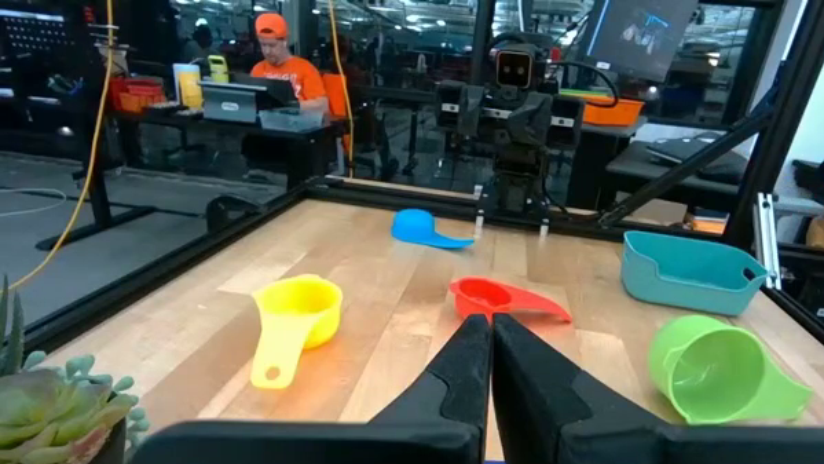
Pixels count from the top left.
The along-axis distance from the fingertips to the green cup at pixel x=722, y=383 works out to 205 mm.
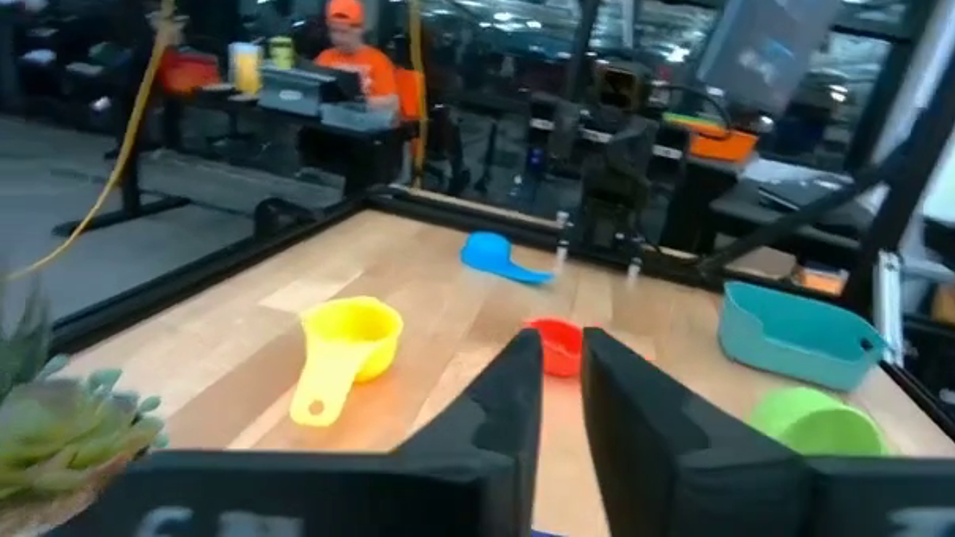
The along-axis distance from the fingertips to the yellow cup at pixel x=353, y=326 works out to 283 mm.
